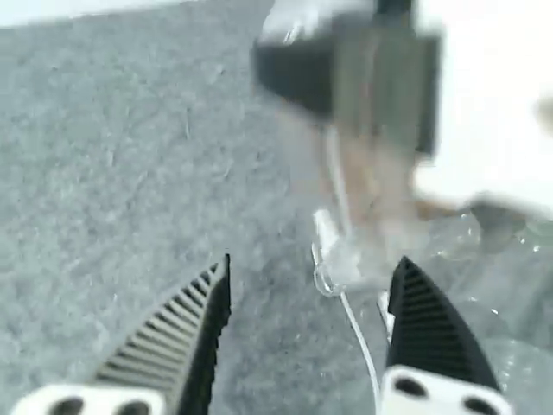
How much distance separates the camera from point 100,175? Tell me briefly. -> In this image, the depth of point 100,175 is roughly 27.1 centimeters.
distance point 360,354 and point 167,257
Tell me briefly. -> Between point 360,354 and point 167,257, the distance is 12.6 centimeters.
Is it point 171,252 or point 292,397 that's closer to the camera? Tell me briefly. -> The nearer to the camera, of point 171,252 and point 292,397, is point 292,397.
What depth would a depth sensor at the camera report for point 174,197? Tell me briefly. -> Point 174,197 has a depth from the camera of 26.2 centimeters.
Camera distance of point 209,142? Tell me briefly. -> In camera coordinates, point 209,142 has a depth of 29.7 centimeters.
